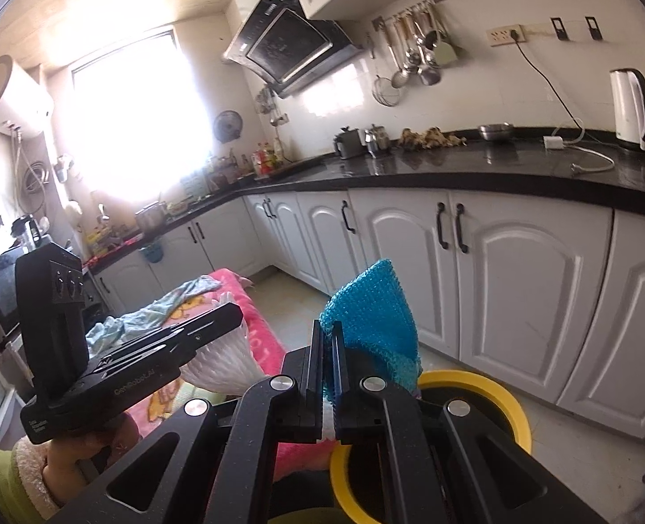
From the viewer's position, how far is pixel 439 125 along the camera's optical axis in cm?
103.0

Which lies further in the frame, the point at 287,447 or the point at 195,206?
the point at 195,206

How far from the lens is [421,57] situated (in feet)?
2.902

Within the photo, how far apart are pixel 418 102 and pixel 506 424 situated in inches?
49.58

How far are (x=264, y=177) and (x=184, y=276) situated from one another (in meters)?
0.909

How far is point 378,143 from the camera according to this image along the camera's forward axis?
1.083 m

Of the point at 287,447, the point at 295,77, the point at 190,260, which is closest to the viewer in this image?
the point at 287,447

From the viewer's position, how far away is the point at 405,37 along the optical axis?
872mm

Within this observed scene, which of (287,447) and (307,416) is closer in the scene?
(307,416)

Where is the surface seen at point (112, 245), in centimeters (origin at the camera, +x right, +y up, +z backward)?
(-168.5, 12.9, -170.8)

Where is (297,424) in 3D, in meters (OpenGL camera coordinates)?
(-0.007, -0.046, -0.067)

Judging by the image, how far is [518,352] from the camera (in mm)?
580

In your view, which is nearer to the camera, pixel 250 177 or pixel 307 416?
pixel 307 416

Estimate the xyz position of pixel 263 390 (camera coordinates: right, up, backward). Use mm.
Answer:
(-18, -39, -74)

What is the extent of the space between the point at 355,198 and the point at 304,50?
1.079 meters

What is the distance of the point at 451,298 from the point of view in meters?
0.737

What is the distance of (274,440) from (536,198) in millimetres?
570

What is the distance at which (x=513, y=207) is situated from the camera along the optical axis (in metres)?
0.453

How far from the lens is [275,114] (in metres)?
2.101

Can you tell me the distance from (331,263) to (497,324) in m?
0.810

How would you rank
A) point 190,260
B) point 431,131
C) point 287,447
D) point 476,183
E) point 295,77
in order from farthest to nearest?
point 190,260
point 295,77
point 431,131
point 476,183
point 287,447

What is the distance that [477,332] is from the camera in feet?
2.282

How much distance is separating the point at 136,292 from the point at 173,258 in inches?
14.89
